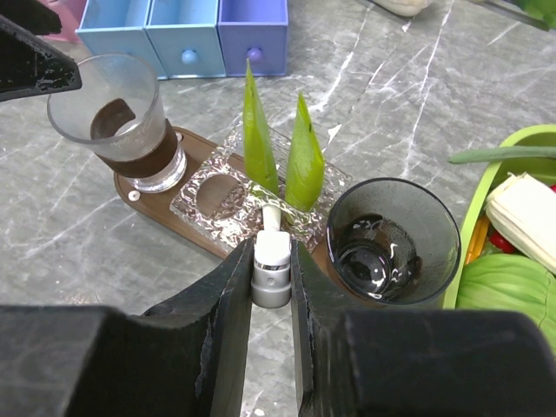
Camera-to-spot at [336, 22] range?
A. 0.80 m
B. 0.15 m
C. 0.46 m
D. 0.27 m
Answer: C.
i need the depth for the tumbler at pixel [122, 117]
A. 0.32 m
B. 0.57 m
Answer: A.
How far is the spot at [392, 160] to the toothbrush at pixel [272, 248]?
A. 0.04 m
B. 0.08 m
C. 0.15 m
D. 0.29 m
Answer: D.
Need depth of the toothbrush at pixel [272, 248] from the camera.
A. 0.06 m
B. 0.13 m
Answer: B.
